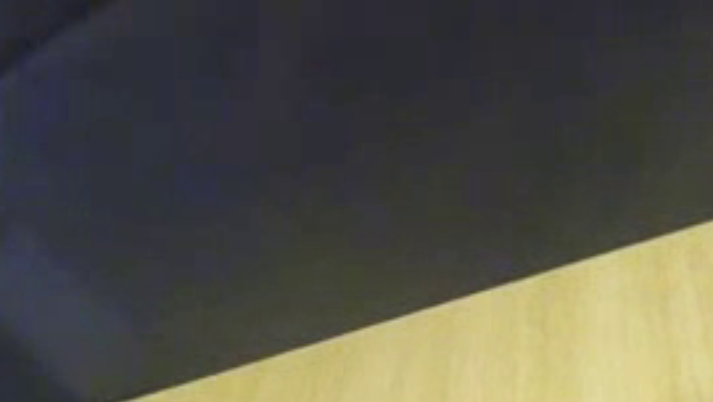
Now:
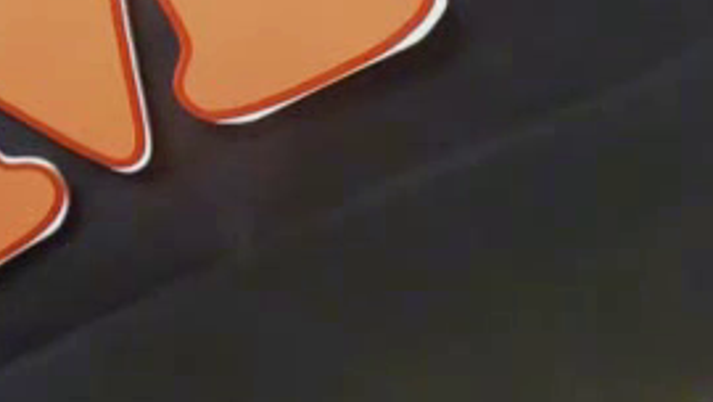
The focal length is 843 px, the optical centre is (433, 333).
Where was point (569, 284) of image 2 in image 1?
out of view
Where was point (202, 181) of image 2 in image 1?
out of view
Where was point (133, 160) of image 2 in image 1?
out of view
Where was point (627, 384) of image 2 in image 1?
out of view
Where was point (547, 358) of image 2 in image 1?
out of view
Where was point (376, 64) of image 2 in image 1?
out of view
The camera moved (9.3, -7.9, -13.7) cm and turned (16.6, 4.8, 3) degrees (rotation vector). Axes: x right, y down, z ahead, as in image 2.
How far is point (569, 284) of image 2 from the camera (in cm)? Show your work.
Match in image 1: out of view, so can't triangulate
Depth by eye ≈ 49.3 cm
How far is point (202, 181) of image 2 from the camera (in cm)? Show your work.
Match in image 1: out of view, so can't triangulate
Depth by eye ≈ 43.6 cm
